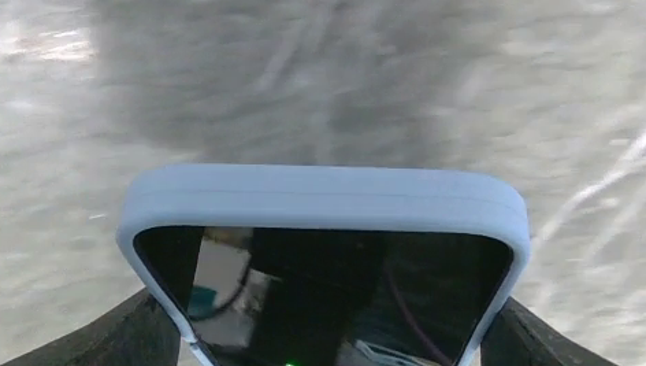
[request] Tell me the distance from the viewpoint to the phone at 330,350. Tell me briefly.
[reply] Roughly 14.3 cm.
[request] Are the camera and the spot at 114,74 separated by more than 8 cm? True or false?
[reply] true
[request] what depth is the spot at 21,351 at
Tell me briefly.
[reply] The spot at 21,351 sits about 21.6 cm away.
[request] Camera distance of the spot at 17,144? Tell me briefly.
[reply] Estimated at 17.4 cm.
[request] Along the viewing direction, how far away is the spot at 101,326? Tell me briefly.
[reply] I'd say 11.2 cm.
